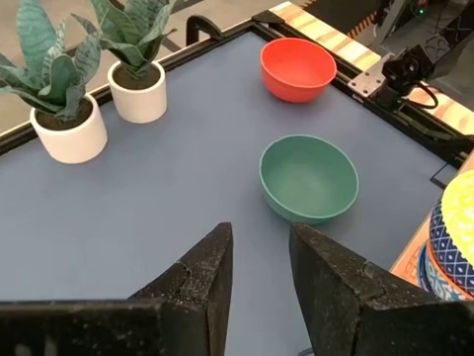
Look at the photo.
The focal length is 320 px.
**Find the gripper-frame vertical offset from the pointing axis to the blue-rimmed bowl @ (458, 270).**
Down 2.8in

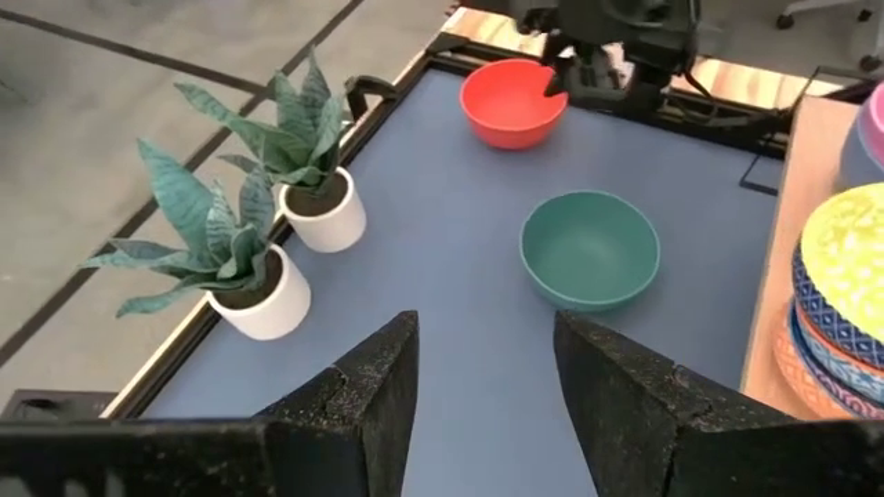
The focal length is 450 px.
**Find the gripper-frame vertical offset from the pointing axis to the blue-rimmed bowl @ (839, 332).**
Down 2.5in

